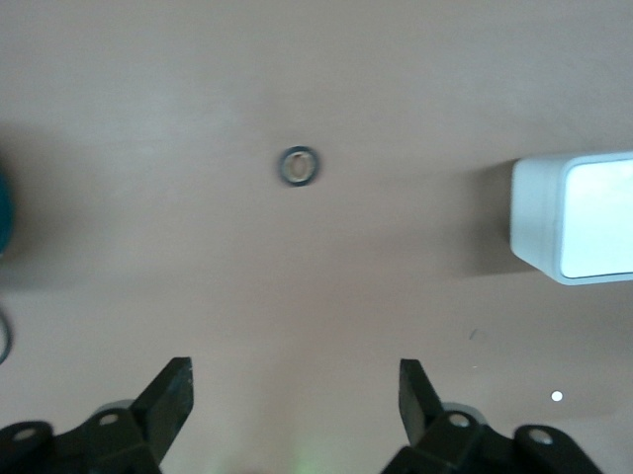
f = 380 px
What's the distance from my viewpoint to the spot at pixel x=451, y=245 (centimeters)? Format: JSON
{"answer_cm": 55.6}
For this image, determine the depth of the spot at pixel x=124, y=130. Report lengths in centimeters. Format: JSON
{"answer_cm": 51.2}
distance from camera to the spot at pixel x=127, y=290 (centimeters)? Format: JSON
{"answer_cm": 57.0}
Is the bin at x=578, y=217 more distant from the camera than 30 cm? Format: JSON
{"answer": true}
